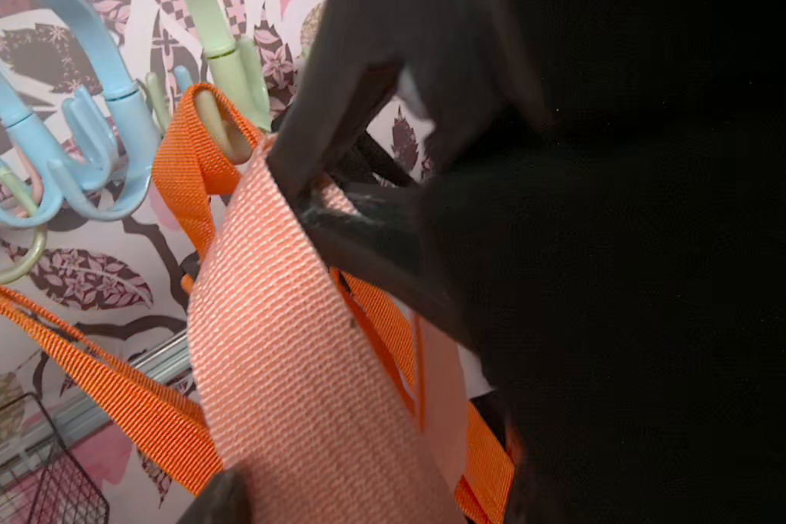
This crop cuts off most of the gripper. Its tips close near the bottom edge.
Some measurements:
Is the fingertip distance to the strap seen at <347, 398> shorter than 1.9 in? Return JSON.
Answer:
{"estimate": true}
